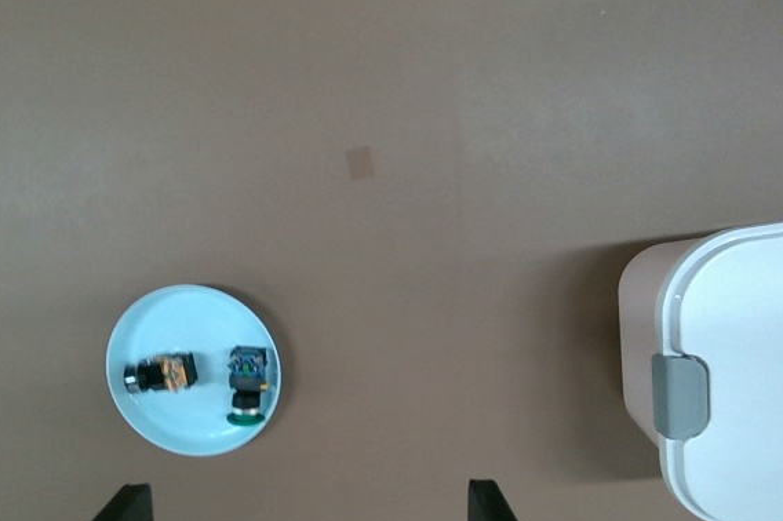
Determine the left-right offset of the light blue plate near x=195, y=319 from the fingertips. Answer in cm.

left: 15.2 cm

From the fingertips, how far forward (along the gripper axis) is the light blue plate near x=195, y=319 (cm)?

40.2 cm

